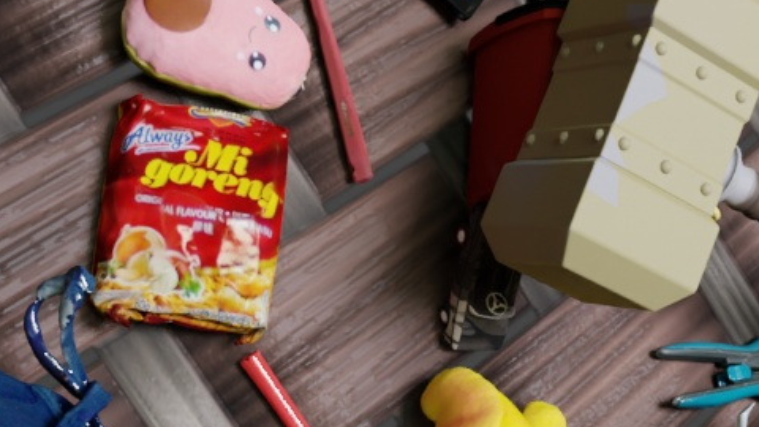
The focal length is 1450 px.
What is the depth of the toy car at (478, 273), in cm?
87.0
